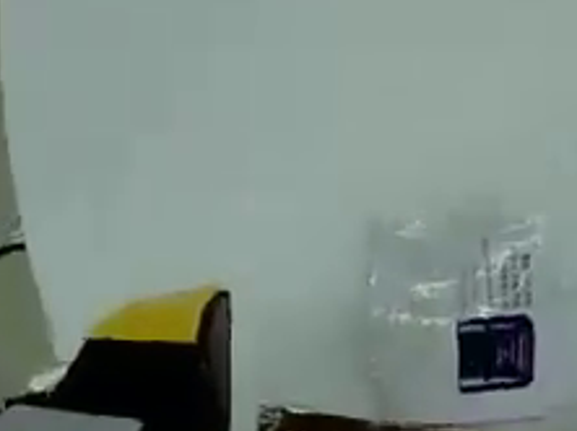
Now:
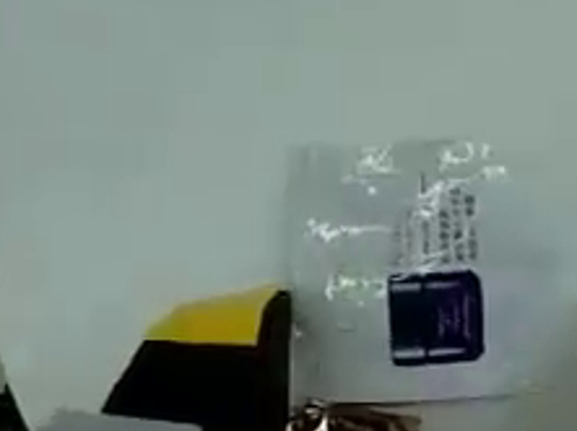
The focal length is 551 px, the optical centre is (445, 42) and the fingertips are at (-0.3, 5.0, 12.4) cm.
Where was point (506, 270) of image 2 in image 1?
[549, 308]
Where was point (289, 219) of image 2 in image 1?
[364, 267]
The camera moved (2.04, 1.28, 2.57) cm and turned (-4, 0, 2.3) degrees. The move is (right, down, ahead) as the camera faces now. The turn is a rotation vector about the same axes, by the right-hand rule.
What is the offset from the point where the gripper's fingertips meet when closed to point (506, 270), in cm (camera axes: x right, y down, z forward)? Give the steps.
Same point in image 1: (549, 308)
Lens distortion: too large to triangulate
Estimated depth ~ 12.7 cm
Right of the camera ~ 1.5 cm
Down from the camera ~ 5.6 cm
Offset = (right, down, depth) - fingertips = (1.5, 5.6, 12.7) - (-0.3, 5.0, 12.4) = (1.8, 0.6, 0.3) cm
If I closed now, would that point be between the fingertips? yes
